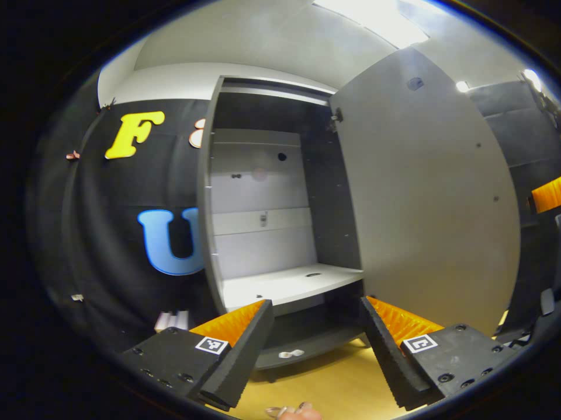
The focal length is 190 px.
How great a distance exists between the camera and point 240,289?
1.423 feet

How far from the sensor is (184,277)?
64.5cm

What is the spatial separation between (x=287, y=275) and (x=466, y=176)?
21.30 inches

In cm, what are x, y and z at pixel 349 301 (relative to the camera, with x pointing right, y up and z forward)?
(20.7, -33.2, 49.6)

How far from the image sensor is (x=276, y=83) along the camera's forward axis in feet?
1.411

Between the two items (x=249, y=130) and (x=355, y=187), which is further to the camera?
(x=249, y=130)

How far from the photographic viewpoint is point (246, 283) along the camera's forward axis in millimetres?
504

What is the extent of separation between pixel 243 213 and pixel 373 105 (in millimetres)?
541

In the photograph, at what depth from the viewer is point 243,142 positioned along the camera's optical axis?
0.691 metres

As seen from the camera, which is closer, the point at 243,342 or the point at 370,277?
the point at 243,342

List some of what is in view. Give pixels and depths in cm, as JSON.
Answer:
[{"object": "upright cabinet", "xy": [269, 233], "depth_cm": 65.5}]

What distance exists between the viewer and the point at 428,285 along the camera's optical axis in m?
0.250

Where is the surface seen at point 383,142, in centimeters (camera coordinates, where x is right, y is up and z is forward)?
(21.5, 17.2, 33.6)

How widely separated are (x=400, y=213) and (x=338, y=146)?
29.6 centimetres

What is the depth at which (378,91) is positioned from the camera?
12.17 inches

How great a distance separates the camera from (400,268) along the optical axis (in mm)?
320

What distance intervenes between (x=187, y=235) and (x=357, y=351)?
796 millimetres

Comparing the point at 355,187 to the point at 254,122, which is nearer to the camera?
the point at 355,187
